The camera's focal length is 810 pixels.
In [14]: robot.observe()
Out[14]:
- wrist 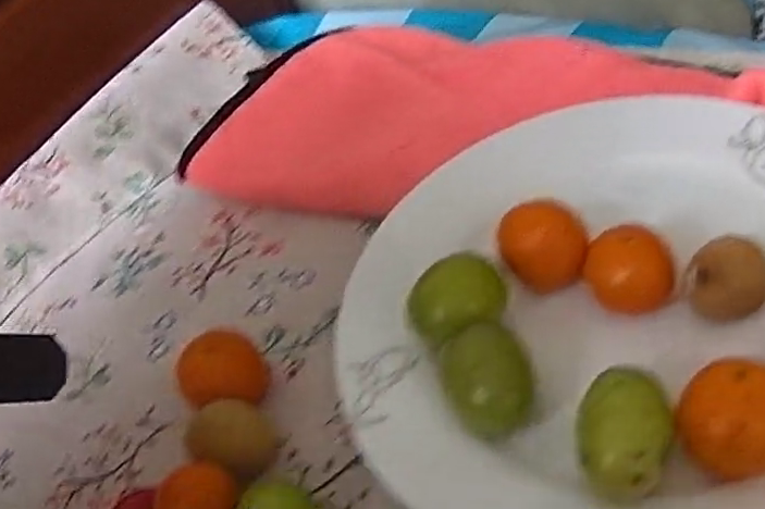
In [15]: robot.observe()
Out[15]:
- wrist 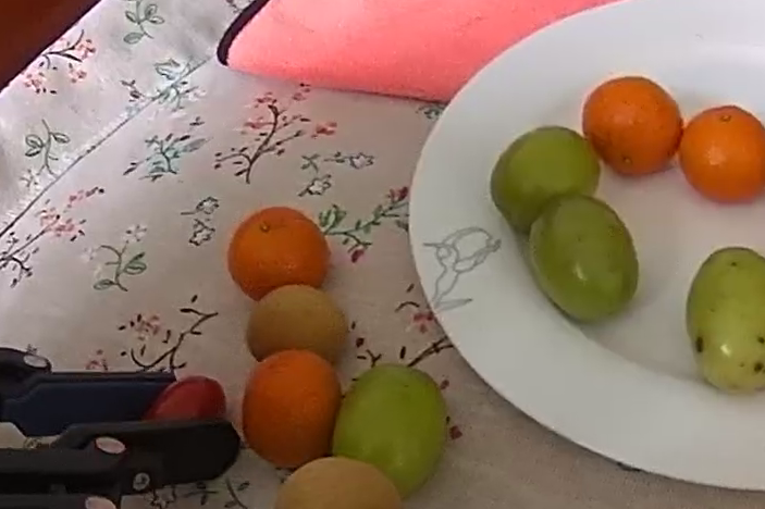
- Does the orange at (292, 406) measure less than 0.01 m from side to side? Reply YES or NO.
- NO
